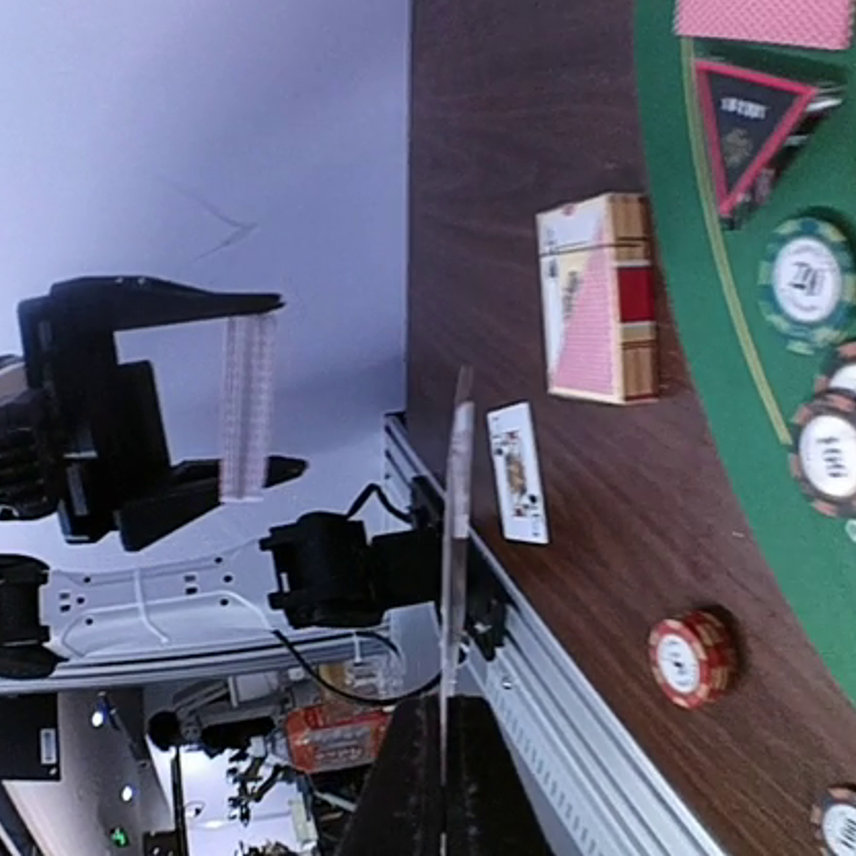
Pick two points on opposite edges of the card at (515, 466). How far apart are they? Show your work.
Actual size ≈ 8.9 cm
Endpoints: (507, 407), (527, 542)
Apparent size = sqrt((527 - 507)^2 + (542 - 407)^2) = 136 px
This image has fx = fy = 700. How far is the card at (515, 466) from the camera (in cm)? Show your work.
Depth = focal length * actual size / apparent size = 700 * 8.9 / 136 = 45.8 cm
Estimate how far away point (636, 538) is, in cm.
31.9
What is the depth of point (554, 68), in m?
0.353
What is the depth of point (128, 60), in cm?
56.0
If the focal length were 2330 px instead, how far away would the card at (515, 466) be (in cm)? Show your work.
Depth = focal length * actual size / apparent size = 2330 * 8.9 / 136 = 152.5 cm
